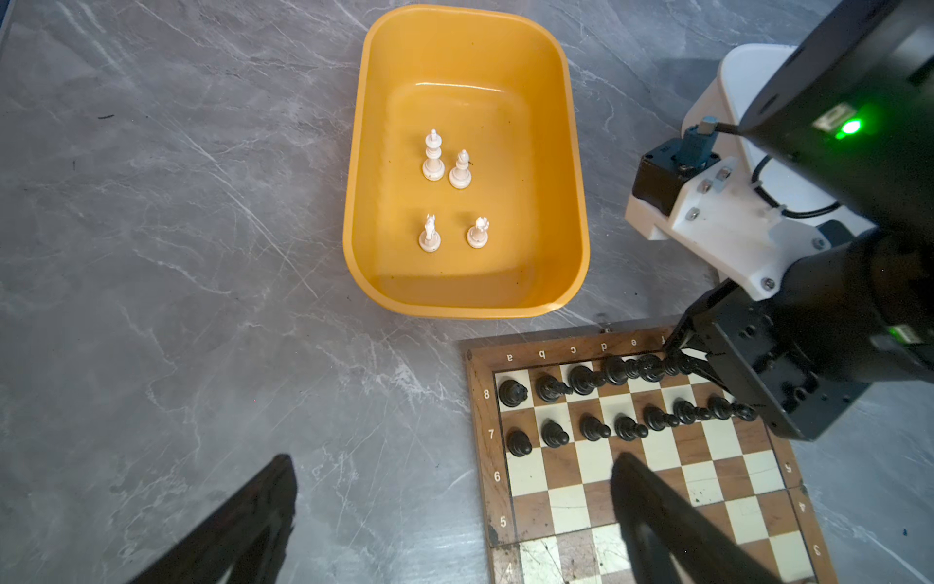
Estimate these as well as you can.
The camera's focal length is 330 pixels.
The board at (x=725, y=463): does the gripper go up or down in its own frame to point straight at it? Down.
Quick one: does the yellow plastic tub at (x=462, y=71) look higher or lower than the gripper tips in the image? Higher.
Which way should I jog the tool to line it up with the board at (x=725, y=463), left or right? Right.
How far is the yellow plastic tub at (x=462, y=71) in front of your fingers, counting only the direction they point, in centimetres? ~30.5 cm.
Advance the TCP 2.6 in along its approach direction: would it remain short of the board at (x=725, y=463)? Yes.
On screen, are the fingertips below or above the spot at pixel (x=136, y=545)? Above.
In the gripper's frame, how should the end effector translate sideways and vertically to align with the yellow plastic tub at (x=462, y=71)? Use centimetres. 1.1 cm to the right / 11.8 cm up.
